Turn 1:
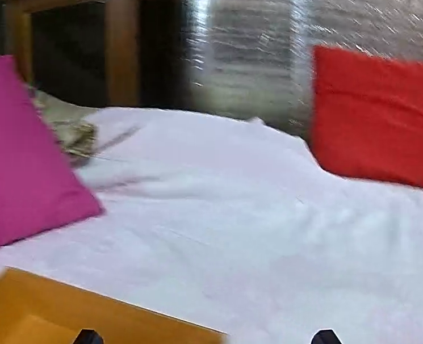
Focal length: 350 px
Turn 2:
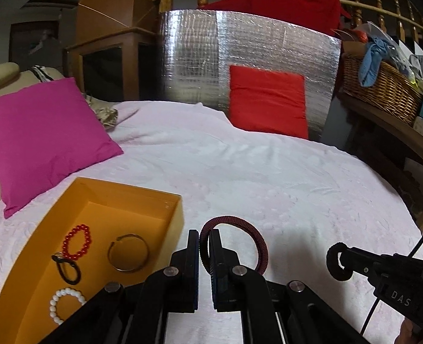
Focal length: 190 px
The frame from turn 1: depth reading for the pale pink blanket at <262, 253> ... 40.4 cm
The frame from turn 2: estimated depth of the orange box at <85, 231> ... 23.7 cm
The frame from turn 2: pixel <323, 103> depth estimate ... 91.0 cm
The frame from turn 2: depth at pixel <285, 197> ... 36.4 cm
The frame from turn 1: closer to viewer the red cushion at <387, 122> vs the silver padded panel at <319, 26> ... the red cushion
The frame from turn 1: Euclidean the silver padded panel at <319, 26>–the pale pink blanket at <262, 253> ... 75.3 cm
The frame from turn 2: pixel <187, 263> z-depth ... 7.9 cm
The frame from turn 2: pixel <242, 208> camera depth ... 33.5 cm
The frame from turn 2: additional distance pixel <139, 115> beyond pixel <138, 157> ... 12.3 cm
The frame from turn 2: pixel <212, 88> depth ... 98.1 cm
